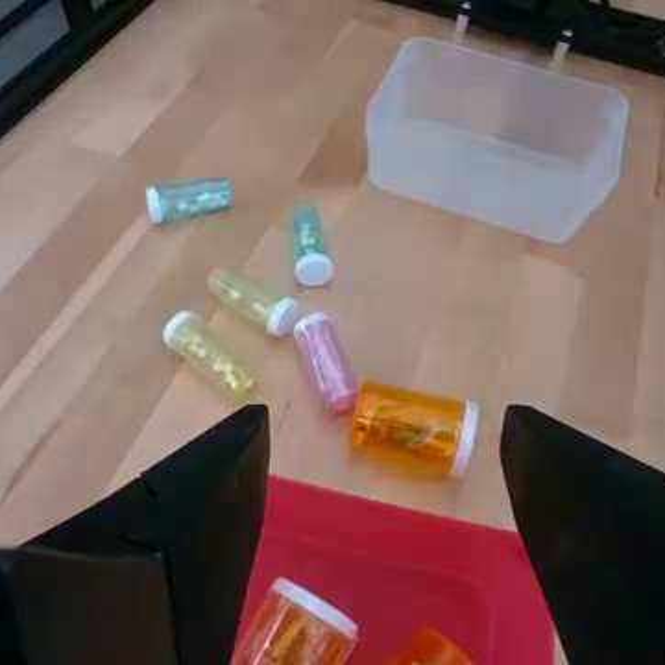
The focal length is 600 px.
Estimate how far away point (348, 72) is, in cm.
57.0
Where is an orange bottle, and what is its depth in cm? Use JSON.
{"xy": [411, 425], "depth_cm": 33.3}
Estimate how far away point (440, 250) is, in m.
0.454
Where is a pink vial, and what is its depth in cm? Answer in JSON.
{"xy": [316, 340], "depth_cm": 37.6}
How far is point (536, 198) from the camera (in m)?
0.436
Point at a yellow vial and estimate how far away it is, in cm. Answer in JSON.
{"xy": [272, 311], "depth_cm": 38.6}
